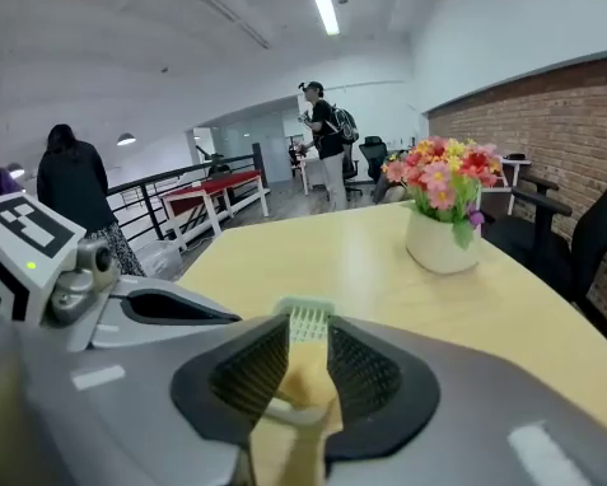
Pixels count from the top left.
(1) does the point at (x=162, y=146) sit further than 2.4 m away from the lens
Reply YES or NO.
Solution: YES
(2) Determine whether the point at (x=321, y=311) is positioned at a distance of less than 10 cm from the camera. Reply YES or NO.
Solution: NO
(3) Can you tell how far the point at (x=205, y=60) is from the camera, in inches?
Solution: 118.9 in
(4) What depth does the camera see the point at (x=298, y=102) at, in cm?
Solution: 350.8 cm
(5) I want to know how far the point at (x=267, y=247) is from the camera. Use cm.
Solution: 42.5 cm
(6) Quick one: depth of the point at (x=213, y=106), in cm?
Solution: 382.3 cm
